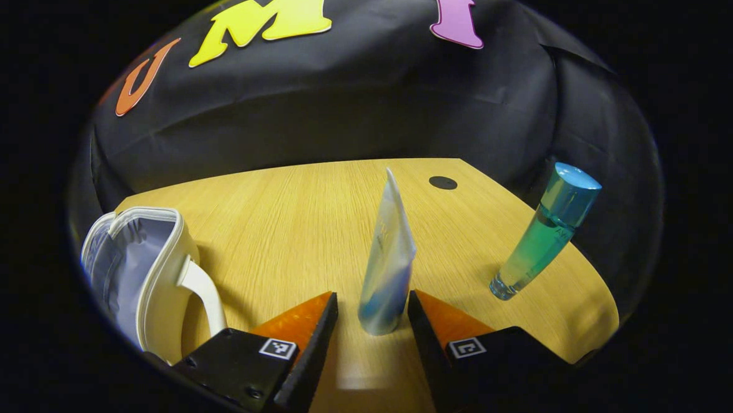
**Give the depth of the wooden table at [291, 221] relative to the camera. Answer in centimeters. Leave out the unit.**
23.7

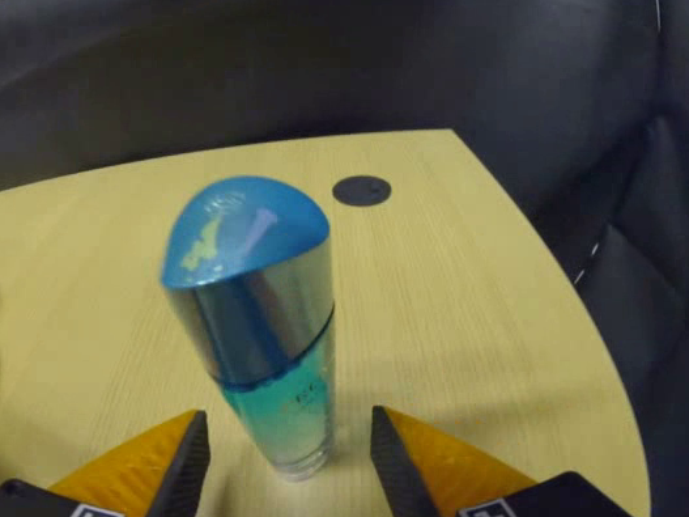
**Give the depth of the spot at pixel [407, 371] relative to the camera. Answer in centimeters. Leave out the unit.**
25.1

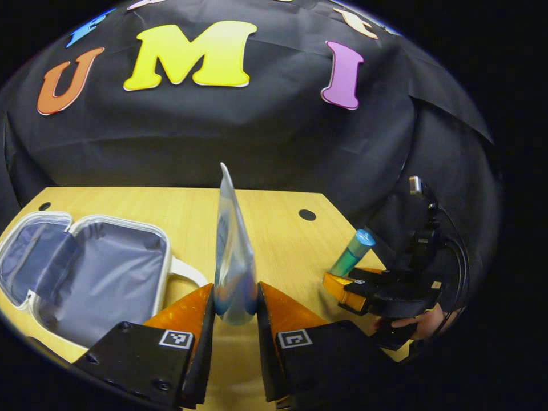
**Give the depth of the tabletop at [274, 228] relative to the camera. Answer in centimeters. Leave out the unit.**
42.6

